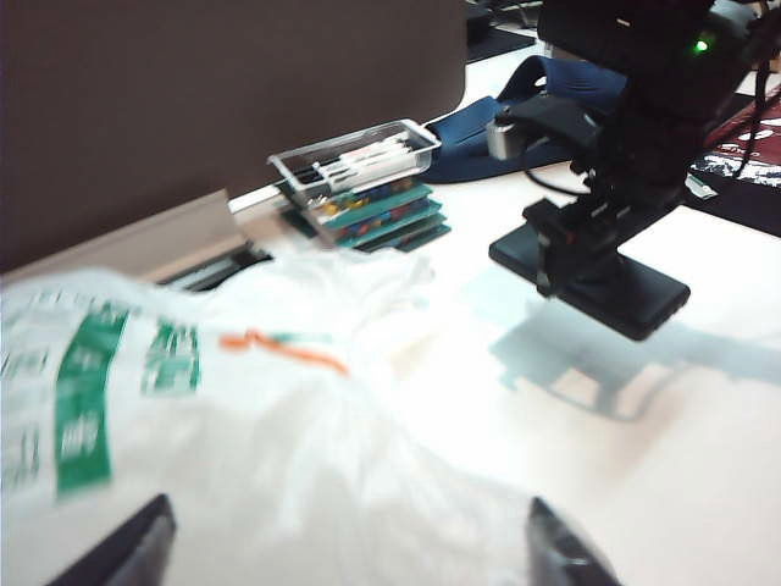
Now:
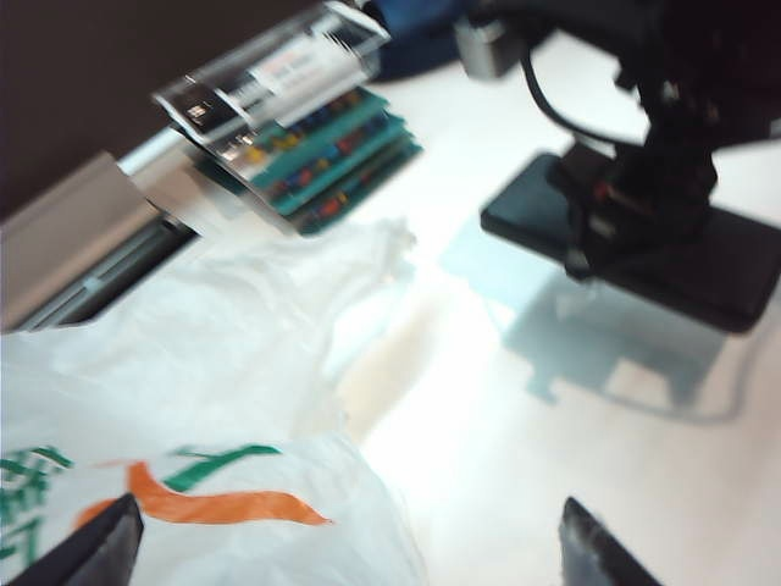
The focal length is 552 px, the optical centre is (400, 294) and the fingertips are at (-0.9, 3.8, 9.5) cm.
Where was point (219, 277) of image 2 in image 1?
[294, 270]
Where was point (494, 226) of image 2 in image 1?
[497, 256]
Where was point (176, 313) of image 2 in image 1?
[260, 290]
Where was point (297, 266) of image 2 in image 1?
[352, 268]
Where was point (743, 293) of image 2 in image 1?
[642, 312]
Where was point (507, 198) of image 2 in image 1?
[508, 239]
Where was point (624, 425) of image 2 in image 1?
[560, 412]
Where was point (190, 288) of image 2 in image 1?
[273, 276]
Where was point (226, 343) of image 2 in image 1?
[292, 313]
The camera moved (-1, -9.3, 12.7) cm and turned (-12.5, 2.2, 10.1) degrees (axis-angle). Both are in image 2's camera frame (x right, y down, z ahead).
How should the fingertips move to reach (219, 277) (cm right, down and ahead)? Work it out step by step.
In image 1: (294, 270)
Lens distortion: small
Without the rotation = (294, 270) rotated by (12.5, -2.2, -10.1) degrees = (255, 168)
Parallax in y = 168 - 277 = -109 px
Pixels from centre = 168 - 294 = -126 px
Depth = (focal length * move down - pixels from centre * move ahead) / parallax = (552 * (-9.3) - (-126) * 12.7) / (-109) = (-5133.6 - (-1600.2)) / (-109) = -3533.4 / (-109) = 32.4 cm
Right of the camera = (x - centre x) * depth / focal length = (219 - 400) * 32.4 / 552 = -10.6 cm
Down from the camera = (y - centre y) * depth / focal length = (277 - 294) * 32.4 / 552 = -1.0 cm
Offset = (right, down, depth) - fingertips = (-10.6, -1.0, 32.4) - (-0.9, 3.8, 9.5) = (-9.7, -4.8, 22.9) cm
Is that point where the fingertips would close? no
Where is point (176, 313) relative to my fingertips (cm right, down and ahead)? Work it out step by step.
In image 1: (260, 290)
Lens distortion: small
Without the rotation = (260, 290) rotated by (12.5, -2.2, -10.1) degrees = (225, 195)
Parallax in y = 195 - 313 = -118 px
Pixels from centre = 195 - 294 = -99 px
Depth = (focal length * move down - pixels from centre * move ahead) / parallax = (552 * (-9.3) - (-99) * 12.7) / (-118) = (-5133.6 - (-1257.3)) / (-118) = -3876.3 / (-118) = 32.9 cm
Right of the camera = (x - centre x) * depth / focal length = (176 - 400) * 32.9 / 552 = -13.4 cm
Down from the camera = (y - centre y) * depth / focal length = (313 - 294) * 32.9 / 552 = 1.1 cm
Offset = (right, down, depth) - fingertips = (-13.4, 1.1, 32.9) - (-0.9, 3.8, 9.5) = (-12.5, -2.7, 23.4) cm
Is that point where the fingertips would close? no
